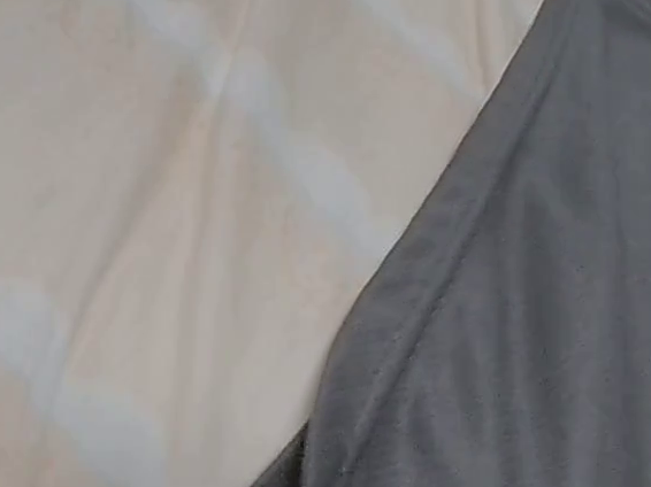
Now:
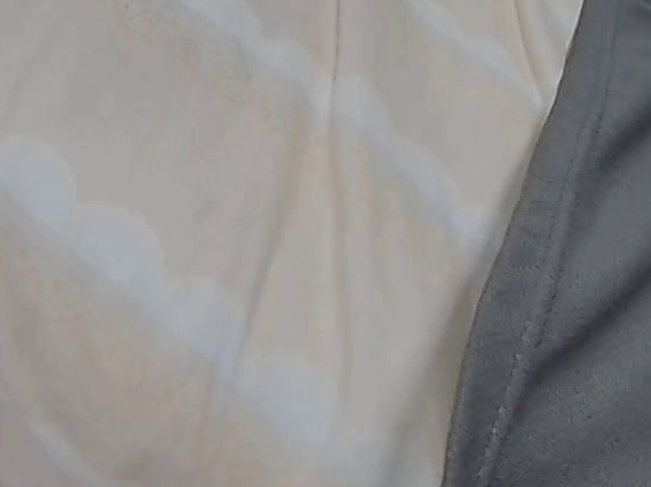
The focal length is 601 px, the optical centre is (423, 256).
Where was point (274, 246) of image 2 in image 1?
[120, 247]
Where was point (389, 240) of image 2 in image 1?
[264, 252]
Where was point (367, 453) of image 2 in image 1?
out of view
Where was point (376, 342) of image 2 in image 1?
[228, 376]
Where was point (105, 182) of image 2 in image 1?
out of view
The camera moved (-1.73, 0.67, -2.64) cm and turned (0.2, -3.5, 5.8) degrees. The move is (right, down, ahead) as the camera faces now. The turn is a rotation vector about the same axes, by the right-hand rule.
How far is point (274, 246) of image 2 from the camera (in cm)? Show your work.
Match in image 1: (120, 247)
Lens distortion: too large to triangulate
Depth ≈ 14.1 cm
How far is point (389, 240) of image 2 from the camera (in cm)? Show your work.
Match in image 1: (264, 252)
Lens distortion: small
Without the rotation = (264, 252) rotated by (-0.2, 3.5, -5.8) degrees = (303, 268)
Shift in x = 303 − 389 = -86 px
Pixels from centre = 303 − 423 = -120 px
Depth = (focal length × move right − pixels from centre × move ahead) / shift = (601 × (-1.73) − (-120) × (-2.64)) / (-86) = (-1039.73 − 316.8) / (-86) = -1356.53 / (-86) = 15.8 cm
